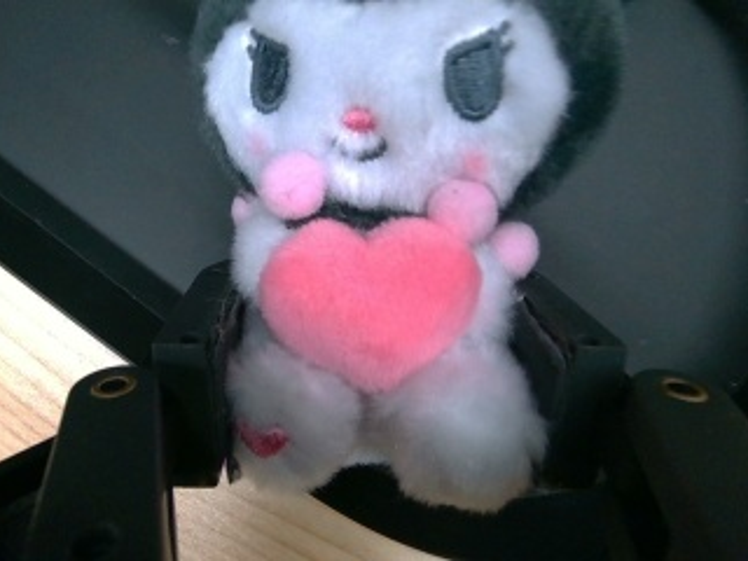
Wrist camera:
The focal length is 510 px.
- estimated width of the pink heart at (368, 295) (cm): 2.4
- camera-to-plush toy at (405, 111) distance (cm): 6.1
